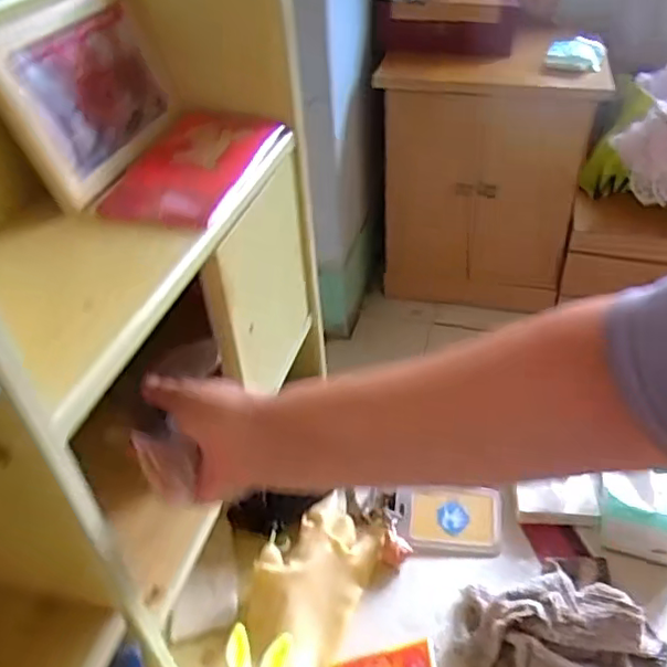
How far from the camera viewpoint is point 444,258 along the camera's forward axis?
2.131 metres

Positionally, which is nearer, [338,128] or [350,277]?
[338,128]

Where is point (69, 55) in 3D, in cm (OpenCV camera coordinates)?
(-19.8, -21.0, 49.7)

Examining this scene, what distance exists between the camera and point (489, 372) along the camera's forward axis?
34.8 cm

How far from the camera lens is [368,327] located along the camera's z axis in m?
2.231

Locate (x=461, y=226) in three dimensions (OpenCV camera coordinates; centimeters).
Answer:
(41.6, -34.7, 204.4)

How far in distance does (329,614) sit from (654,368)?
1.442ft

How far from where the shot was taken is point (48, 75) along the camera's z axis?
18.57 inches

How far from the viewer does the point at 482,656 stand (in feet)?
1.879

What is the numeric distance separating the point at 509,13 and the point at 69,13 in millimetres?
1705

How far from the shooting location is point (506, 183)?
6.228ft

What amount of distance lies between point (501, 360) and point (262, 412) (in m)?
0.146

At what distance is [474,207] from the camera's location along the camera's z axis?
1.982 m

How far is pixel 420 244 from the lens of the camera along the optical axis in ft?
6.949

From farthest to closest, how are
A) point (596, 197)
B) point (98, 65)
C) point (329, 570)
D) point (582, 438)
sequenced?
1. point (596, 197)
2. point (329, 570)
3. point (98, 65)
4. point (582, 438)

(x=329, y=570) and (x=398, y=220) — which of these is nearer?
(x=329, y=570)

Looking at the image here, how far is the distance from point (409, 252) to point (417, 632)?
1.640 metres

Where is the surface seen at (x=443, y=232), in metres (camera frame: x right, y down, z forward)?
(0.362, -0.331, 2.062)

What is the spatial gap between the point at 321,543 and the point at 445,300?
1670 millimetres

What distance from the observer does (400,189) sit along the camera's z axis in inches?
79.43

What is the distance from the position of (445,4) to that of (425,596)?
5.618ft

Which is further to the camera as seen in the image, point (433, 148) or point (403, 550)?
point (433, 148)

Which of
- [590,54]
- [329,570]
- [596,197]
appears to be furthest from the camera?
[596,197]
